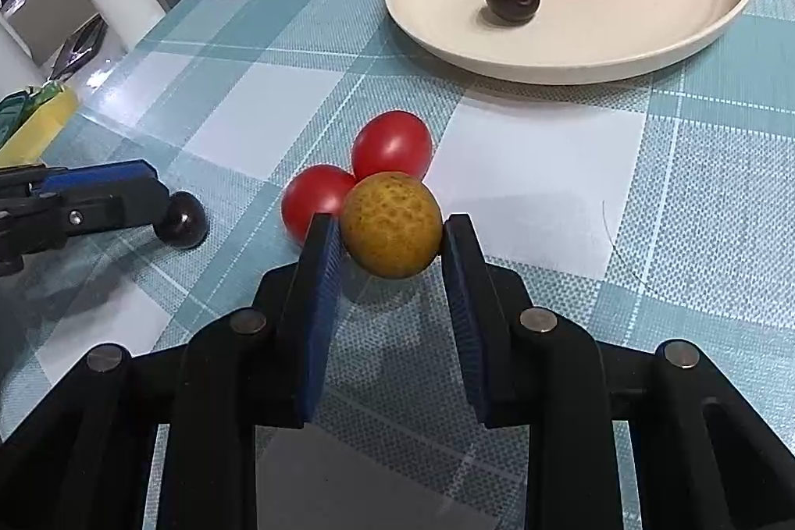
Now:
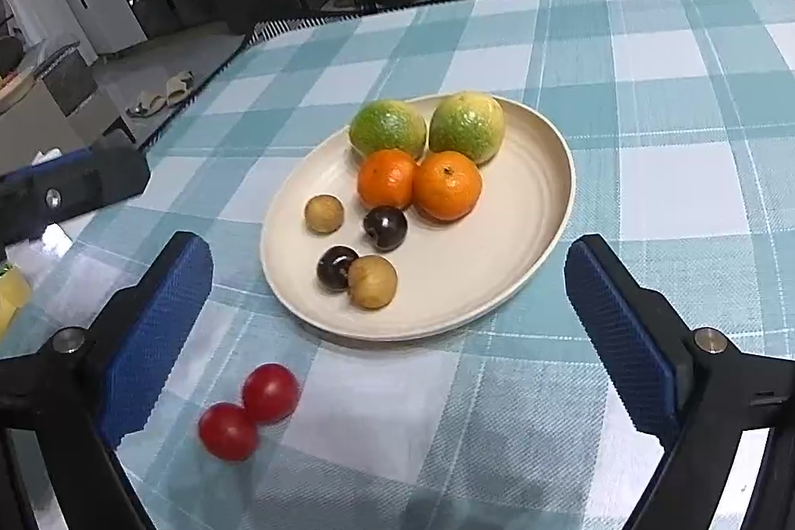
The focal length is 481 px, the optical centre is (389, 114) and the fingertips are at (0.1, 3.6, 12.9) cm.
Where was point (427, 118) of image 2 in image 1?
out of view
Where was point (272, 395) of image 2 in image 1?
[393, 157]
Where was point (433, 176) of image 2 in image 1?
out of view
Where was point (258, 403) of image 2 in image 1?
[373, 167]
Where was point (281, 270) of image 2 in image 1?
[409, 16]
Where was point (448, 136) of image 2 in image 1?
out of view
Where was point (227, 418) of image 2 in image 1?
[326, 190]
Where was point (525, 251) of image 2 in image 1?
[709, 10]
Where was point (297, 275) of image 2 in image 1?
[428, 24]
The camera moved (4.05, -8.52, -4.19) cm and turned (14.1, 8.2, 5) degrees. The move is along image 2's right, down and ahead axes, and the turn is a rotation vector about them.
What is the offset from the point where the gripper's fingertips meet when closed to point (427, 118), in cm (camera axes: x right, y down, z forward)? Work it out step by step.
Same point in image 1: out of view, so can't triangulate
Estimated depth ≈ 36.0 cm
Right of the camera = (x - centre x) · depth / focal length = (427 - 389) · 36.0 / 481 = 2.8 cm
Down from the camera = (y - centre y) · depth / focal length = (118 - 114) · 36.0 / 481 = 0.3 cm
From the fingertips = (right, down, depth) - fingertips = (2.8, 0.3, 36.0) - (0.1, 3.6, 12.9) = (2.7, -3.3, 23.1) cm
Would closing now pinch that exact spot? no
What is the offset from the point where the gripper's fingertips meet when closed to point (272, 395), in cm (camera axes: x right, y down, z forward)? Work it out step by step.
Same point in image 1: (393, 157)
Lens distortion: too large to triangulate
Estimated depth ≈ 20.0 cm
Right of the camera ≈ -5.7 cm
Down from the camera ≈ 13.7 cm
From the fingertips = (right, down, depth) - fingertips = (-5.7, 13.7, 20.0) - (0.1, 3.6, 12.9) = (-5.8, 10.1, 7.1) cm
Would closing now pinch that exact spot? no
